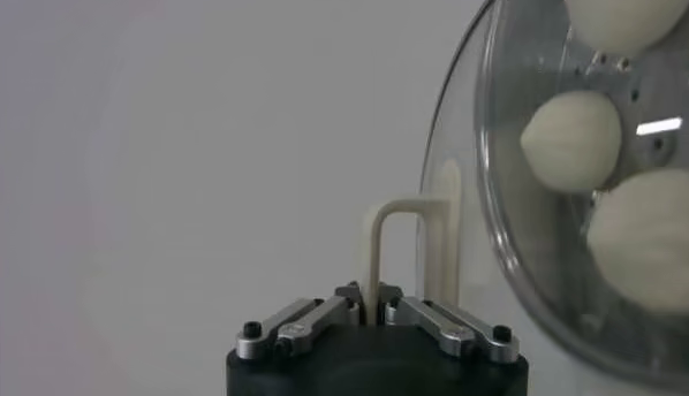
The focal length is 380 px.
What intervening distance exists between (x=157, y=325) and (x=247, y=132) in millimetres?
300

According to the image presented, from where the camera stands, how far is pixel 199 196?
540 mm

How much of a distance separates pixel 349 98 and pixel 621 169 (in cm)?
35.6

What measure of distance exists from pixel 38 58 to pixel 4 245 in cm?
27.2

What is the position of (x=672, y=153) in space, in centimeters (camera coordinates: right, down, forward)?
(19.6, -2.7, 22.0)

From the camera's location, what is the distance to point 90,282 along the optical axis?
54.1 cm

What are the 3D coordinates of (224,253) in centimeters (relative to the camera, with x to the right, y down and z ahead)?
(-17.0, 7.9, 53.8)

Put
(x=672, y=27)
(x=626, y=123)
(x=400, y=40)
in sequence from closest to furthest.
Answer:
1. (x=672, y=27)
2. (x=626, y=123)
3. (x=400, y=40)

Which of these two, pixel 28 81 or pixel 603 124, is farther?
pixel 28 81

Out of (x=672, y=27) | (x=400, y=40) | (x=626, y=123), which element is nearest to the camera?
(x=672, y=27)

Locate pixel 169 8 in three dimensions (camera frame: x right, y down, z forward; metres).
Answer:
(-0.250, -0.272, 0.544)

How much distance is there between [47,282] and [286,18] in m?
0.50

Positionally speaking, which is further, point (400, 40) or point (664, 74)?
point (400, 40)

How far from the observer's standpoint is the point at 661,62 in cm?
22.8

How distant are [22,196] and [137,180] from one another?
0.543 ft

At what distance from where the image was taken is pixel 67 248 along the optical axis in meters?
0.54

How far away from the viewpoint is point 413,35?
0.53 metres

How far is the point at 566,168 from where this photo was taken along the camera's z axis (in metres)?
0.26

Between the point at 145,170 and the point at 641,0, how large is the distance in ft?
1.86

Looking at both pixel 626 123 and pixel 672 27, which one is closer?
pixel 672 27

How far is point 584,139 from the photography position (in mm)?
245

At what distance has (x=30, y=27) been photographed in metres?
0.55

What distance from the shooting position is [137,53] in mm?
545
